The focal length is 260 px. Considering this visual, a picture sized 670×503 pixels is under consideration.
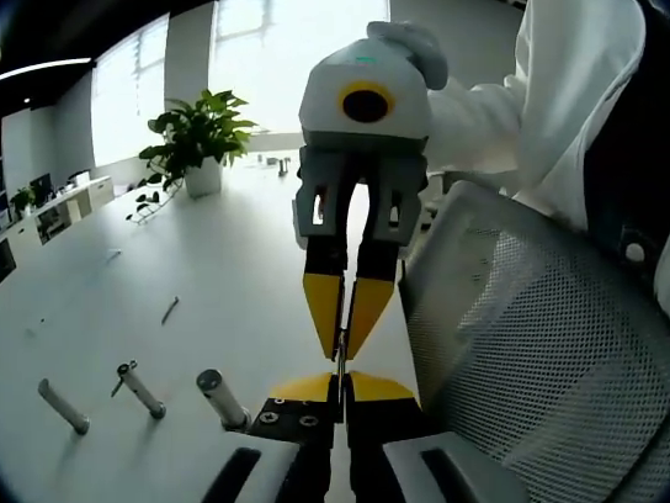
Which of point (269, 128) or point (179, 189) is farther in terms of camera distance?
point (269, 128)

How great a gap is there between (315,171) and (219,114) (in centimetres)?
77.7

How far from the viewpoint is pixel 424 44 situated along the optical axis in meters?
0.10

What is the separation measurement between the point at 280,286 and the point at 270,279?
0.02 m

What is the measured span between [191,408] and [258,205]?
55.5cm

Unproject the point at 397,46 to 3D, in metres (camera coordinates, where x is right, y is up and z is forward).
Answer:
(0.034, 0.114, 0.109)

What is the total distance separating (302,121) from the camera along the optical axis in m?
0.14

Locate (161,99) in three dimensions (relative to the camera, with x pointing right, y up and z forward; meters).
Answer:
(-2.028, 1.808, 2.183)

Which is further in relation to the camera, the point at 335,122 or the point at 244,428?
the point at 244,428

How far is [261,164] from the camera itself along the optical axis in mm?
1271

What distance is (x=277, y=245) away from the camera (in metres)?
0.45

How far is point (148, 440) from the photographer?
0.442 feet

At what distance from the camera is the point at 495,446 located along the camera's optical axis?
0.441ft

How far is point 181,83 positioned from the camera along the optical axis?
200.8cm

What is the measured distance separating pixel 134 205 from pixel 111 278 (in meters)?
0.58

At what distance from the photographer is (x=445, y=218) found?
0.30 m

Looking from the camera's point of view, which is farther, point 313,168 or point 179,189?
point 179,189
